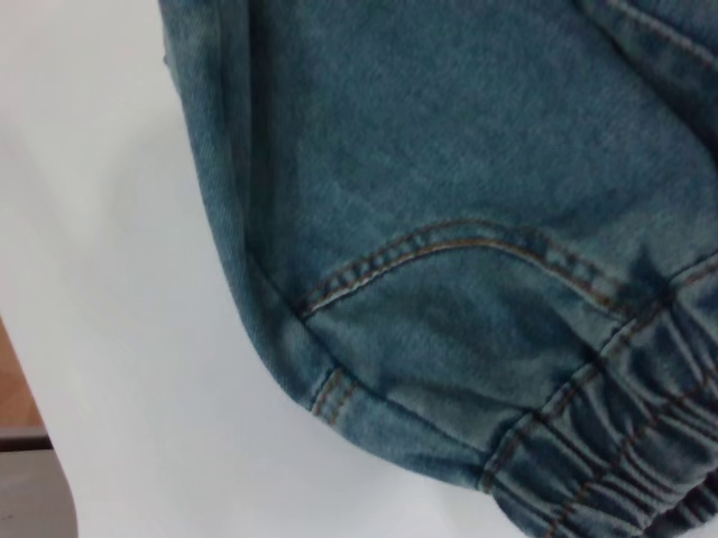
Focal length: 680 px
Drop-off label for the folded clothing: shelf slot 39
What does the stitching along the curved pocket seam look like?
It is a curved double line of orange-brown stitching.
What distance separates the blue-green denim shorts near (471,224) from the camera (cm)?
approx. 23.5 centimeters
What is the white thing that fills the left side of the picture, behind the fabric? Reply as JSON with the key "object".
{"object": "a smooth white surface"}
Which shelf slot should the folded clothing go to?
The folded clothing should go to shelf slot 39.
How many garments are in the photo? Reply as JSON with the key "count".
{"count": 1}
Which would the camera see as farther away: the spot at pixel (327,210) or the spot at pixel (692,86)?
the spot at pixel (327,210)
